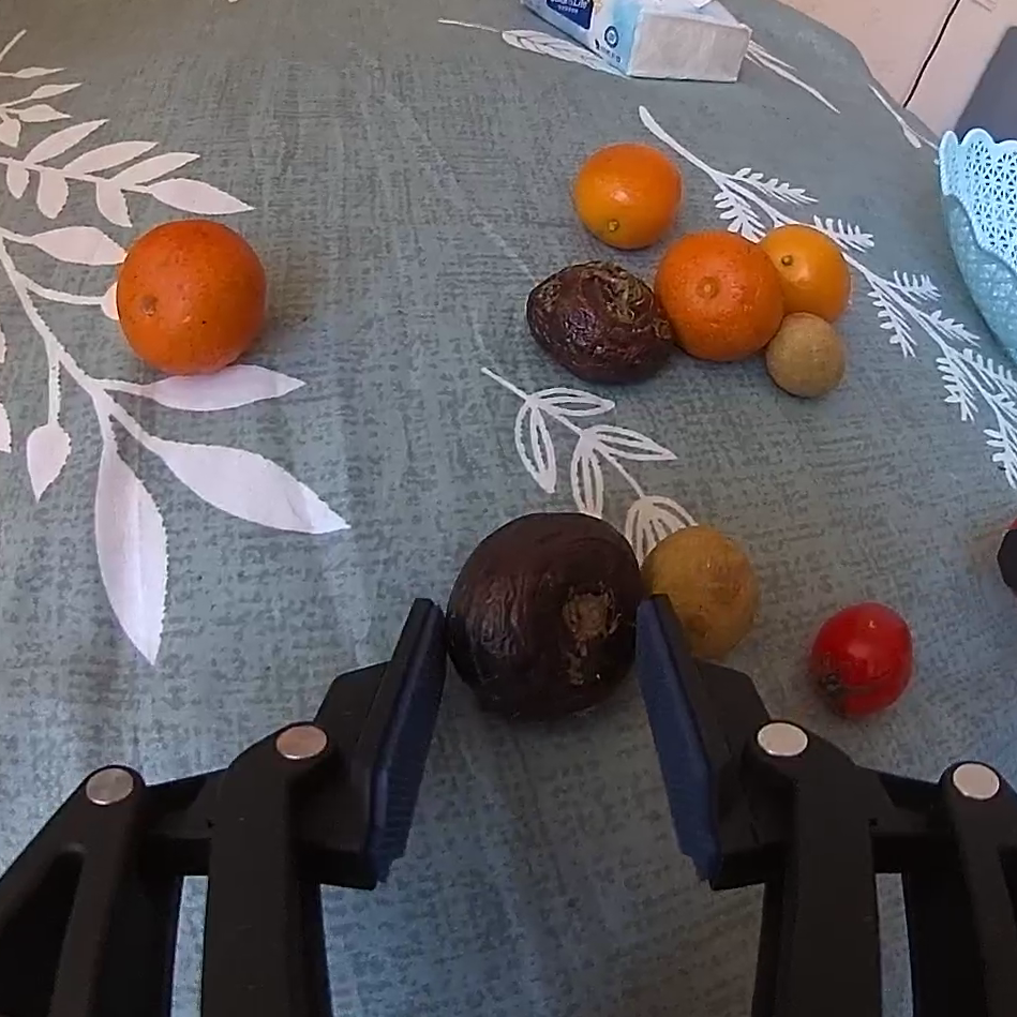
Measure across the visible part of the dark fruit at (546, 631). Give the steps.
Real size ≈ 3.9 cm
Edge pixels: (546, 512), (546, 720)
Size in the image = 720 − 512 = 208 px
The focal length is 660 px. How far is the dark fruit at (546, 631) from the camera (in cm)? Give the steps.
Depth = focal length × real size / size in the image = 660 × 3.9 / 208 = 12.4 cm
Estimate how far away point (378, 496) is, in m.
0.147
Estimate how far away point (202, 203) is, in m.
0.189
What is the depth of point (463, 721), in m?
0.120
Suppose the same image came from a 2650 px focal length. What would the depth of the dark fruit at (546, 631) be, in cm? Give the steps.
Depth = focal length × real size / size in the image = 2650 × 3.9 / 208 = 49.7 cm
